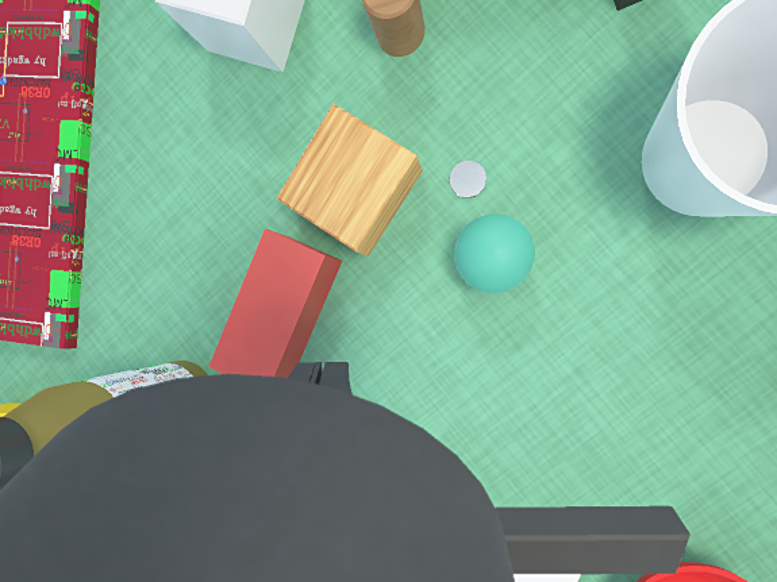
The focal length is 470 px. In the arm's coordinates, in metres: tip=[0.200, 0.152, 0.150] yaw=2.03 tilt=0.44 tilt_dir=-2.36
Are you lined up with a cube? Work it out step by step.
Cube: at (239, 22)
Going straight down, the gripper lands at: (413, 328)
Error right in the picture ≈ -0.081 m
Error up in the picture ≈ 0.161 m
Picture right, in the arm's axes = (cos(yaw), sin(yaw)) = (cos(2.03), sin(2.03)) = (-0.443, 0.896)
Picture up, in the arm's axes = (-sin(yaw), cos(yaw)) = (-0.896, -0.443)
Move = error right × picture right + error up × picture up = -0.081 × (-0.443, 0.896) + 0.161 × (-0.896, -0.443) = (-0.108, -0.144) m
Goal = tip + move = (0.200, 0.152) + (-0.108, -0.144) = (0.092, 0.008) m
Distance to move = √((-0.108)² + (-0.144)²) = 0.180 m
Lined up (within 0.02 m)? 0.180 ≥ 0.02, so no
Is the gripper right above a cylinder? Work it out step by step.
Cylinder: at (395, 20)
Going straight down, the gripper lands at: (413, 328)
Error right in the picture ≈ -0.003 m
Error up in the picture ≈ 0.162 m
Picture right, in the arm's axes = (cos(yaw), sin(yaw)) = (cos(2.03), sin(2.03)) = (-0.443, 0.896)
Picture up, in the arm's axes = (-sin(yaw), cos(yaw)) = (-0.896, -0.443)
Move = error right × picture right + error up × picture up = -0.003 × (-0.443, 0.896) + 0.162 × (-0.896, -0.443) = (-0.144, -0.074) m
Goal = tip + move = (0.200, 0.152) + (-0.144, -0.074) = (0.056, 0.078) m
Distance to move = √((-0.144)² + (-0.074)²) = 0.162 m
Lined up (within 0.02 m)? 0.162 ≥ 0.02, so no
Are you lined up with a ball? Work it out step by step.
Ball: at (495, 253)
Going straight down, the gripper lands at: (413, 328)
Error right in the picture ≈ 0.047 m
Error up in the picture ≈ 0.040 m
Picture right, in the arm's axes = (cos(yaw), sin(yaw)) = (cos(2.03), sin(2.03)) = (-0.443, 0.896)
Picture up, in the arm's axes = (-sin(yaw), cos(yaw)) = (-0.896, -0.443)
Move = error right × picture right + error up × picture up = 0.047 × (-0.443, 0.896) + 0.040 × (-0.896, -0.443) = (-0.057, 0.024) m
Goal = tip + move = (0.200, 0.152) + (-0.057, 0.024) = (0.143, 0.176) m
Distance to move = √((-0.057)² + 0.024²) = 0.062 m
Lined up (within 0.02 m)? 0.062 ≥ 0.02, so no
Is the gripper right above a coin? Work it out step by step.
Coin: at (468, 178)
Going straight down, the gripper lands at: (413, 328)
Error right in the picture ≈ 0.034 m
Error up in the picture ≈ 0.088 m
Picture right, in the arm's axes = (cos(yaw), sin(yaw)) = (cos(2.03), sin(2.03)) = (-0.443, 0.896)
Picture up, in the arm's axes = (-sin(yaw), cos(yaw)) = (-0.896, -0.443)
Move = error right × picture right + error up × picture up = 0.034 × (-0.443, 0.896) + 0.088 × (-0.896, -0.443) = (-0.094, -0.009) m
Goal = tip + move = (0.200, 0.152) + (-0.094, -0.009) = (0.106, 0.143) m
Distance to move = √((-0.094)² + (-0.009)²) = 0.094 m
Lined up (within 0.02 m)? 0.094 ≥ 0.02, so no
